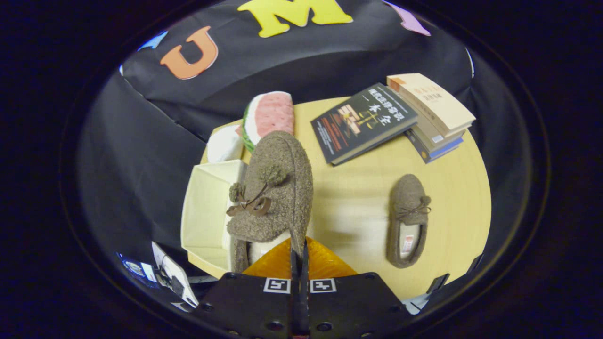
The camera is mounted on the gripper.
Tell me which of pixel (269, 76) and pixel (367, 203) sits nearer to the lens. pixel (367, 203)
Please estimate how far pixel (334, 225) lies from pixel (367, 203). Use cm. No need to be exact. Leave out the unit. 10
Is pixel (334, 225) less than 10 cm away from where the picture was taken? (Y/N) N
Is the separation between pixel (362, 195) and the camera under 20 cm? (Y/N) N
